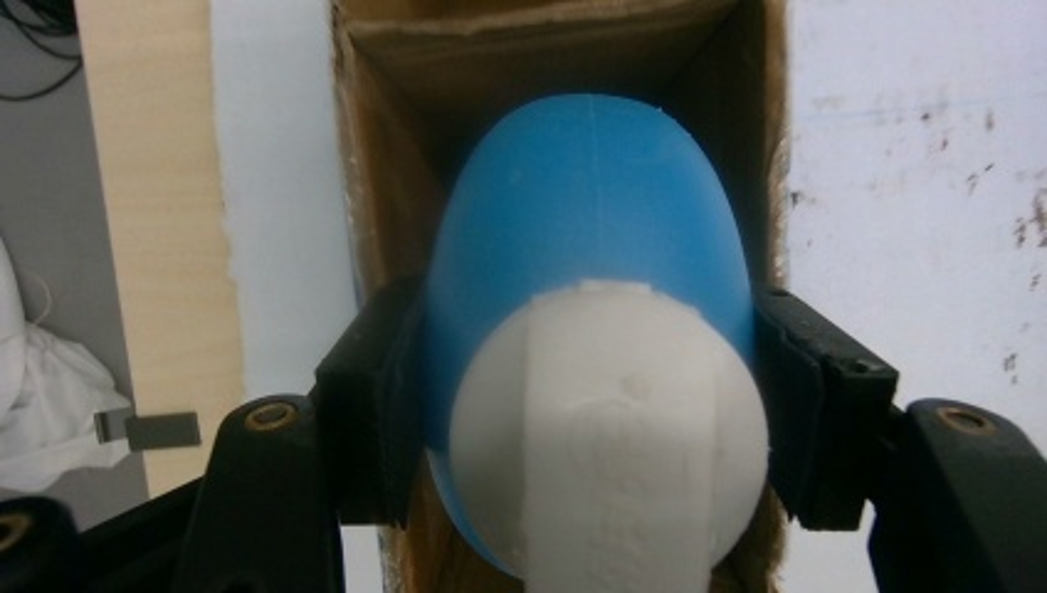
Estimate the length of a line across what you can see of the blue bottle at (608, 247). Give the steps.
True size ≈ 5.7 cm
Endpoints: (421, 341), (724, 190)
Size in pixels = √((724 − 421)² + (341 − 190)²) = 339 px
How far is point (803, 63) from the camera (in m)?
0.269
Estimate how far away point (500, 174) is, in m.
0.087
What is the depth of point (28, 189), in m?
0.916
